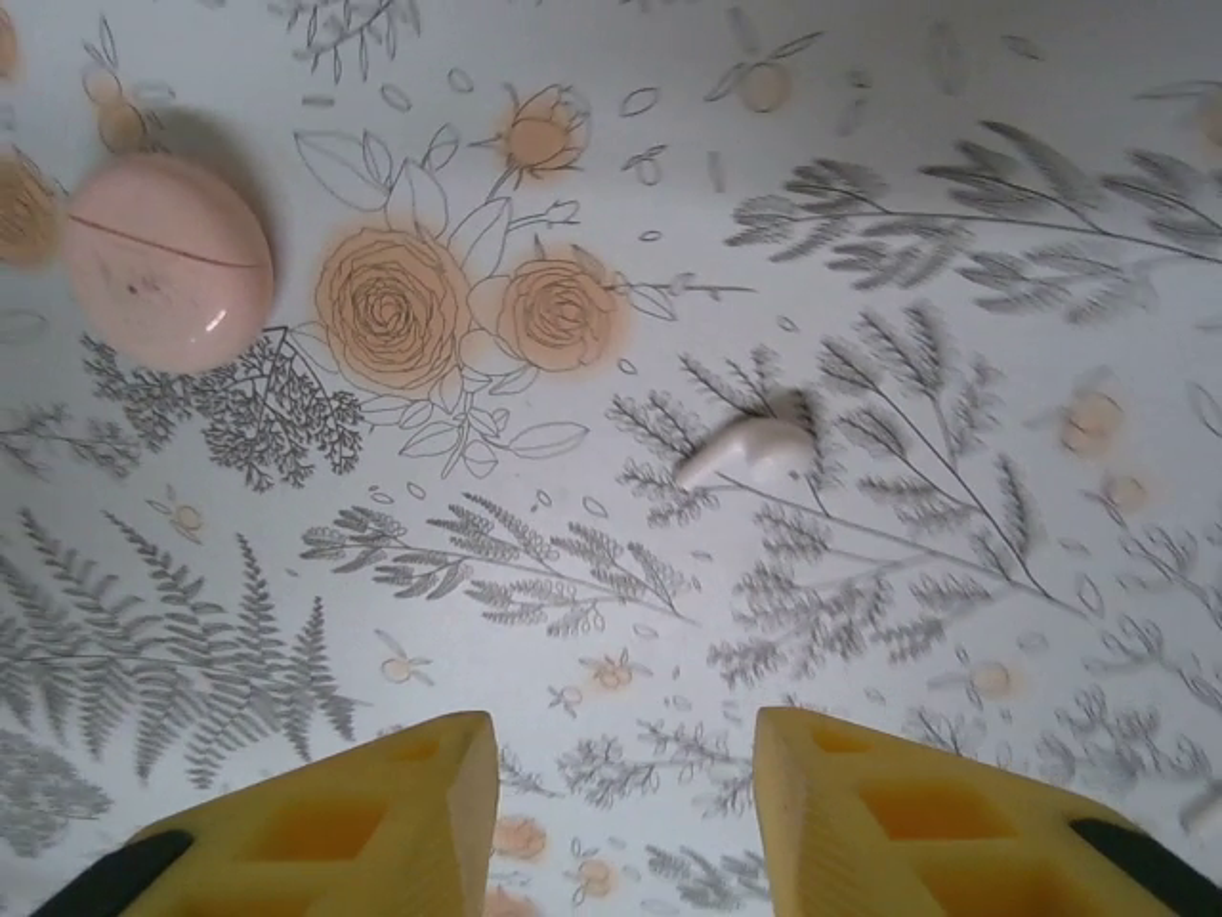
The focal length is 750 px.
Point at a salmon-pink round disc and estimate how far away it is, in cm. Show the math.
Location: (168, 260)
Endpoints: (131, 155), (206, 369)
Apparent size = √((206 - 131)² + (369 - 155)²) = 227 px
Actual size ≈ 4.9 cm
Depth = focal length × actual size / apparent size = 750 × 4.9 / 227 = 16.2 cm
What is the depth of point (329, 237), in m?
0.178
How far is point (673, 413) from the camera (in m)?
0.177
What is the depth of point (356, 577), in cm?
20.8
